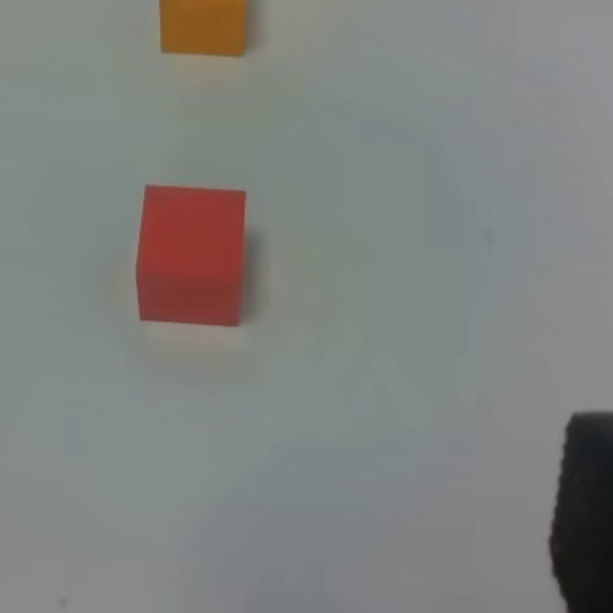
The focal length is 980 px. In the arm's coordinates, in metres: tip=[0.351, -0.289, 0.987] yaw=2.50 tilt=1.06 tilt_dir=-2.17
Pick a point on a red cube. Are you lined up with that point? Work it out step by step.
Red cube: at (193, 225)
Spot straight below the gripper: below the picture
Error right in the picture ~ 0.003 m
Error up in the picture ~ 0.180 m
Picture right, in the arm's axes = (cos(yaw), sin(yaw)) = (cos(2.50), sin(2.50)) = (-0.801, 0.598)
Picture up, in the arm's axes = (-sin(yaw), cos(yaw)) = (-0.598, -0.801)
Move = error right * picture right + error up * picture up = 0.003 * (-0.801, 0.598) + 0.180 * (-0.598, -0.801) = (-0.110, -0.142) m
New position = tip + move = (0.351, -0.289) + (-0.110, -0.142) = (0.241, -0.431) m
Length of the move = sqrt((-0.110)**2 + (-0.142)**2) = 0.180 m
Lined up (within 0.02 m)? 0.180 >= 0.02, so no
